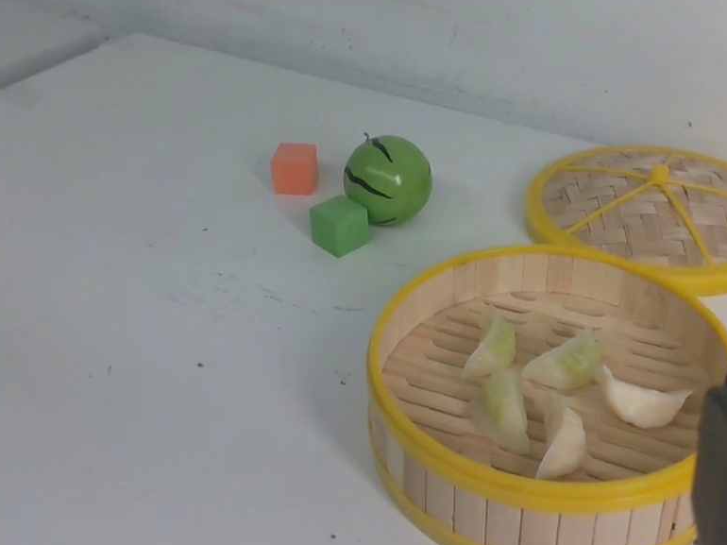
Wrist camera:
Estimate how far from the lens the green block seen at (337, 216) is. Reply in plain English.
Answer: The distance between the lens and the green block seen at (337, 216) is 70.2 centimeters.
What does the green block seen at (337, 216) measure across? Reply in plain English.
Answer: The physical width of the green block seen at (337, 216) comes out to 5.3 centimeters.
